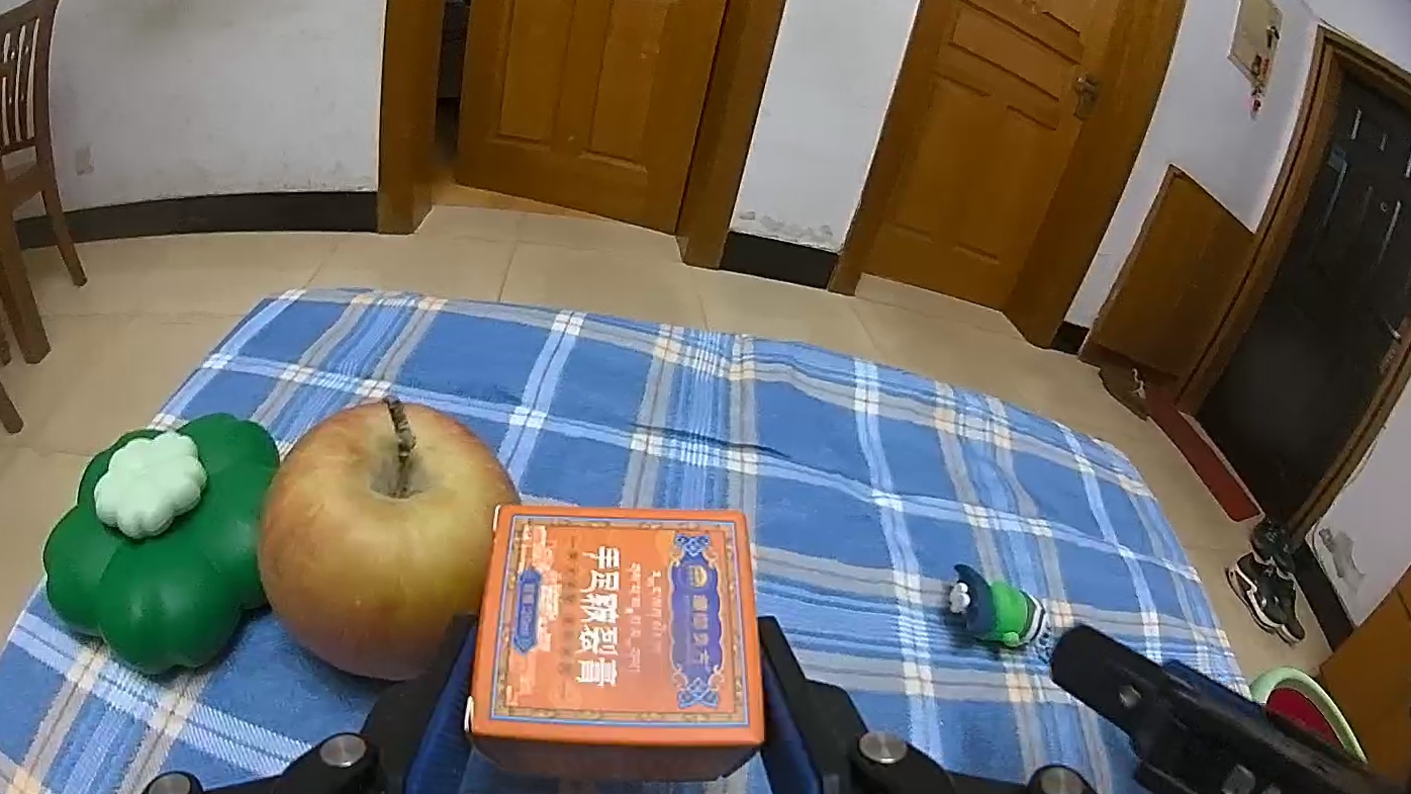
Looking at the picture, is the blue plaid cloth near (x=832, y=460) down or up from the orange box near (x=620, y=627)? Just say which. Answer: up
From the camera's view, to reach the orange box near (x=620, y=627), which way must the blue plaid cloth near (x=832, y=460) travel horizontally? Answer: left
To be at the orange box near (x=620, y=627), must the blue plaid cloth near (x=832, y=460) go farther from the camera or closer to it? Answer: closer
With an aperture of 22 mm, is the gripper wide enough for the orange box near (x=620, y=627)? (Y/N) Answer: N
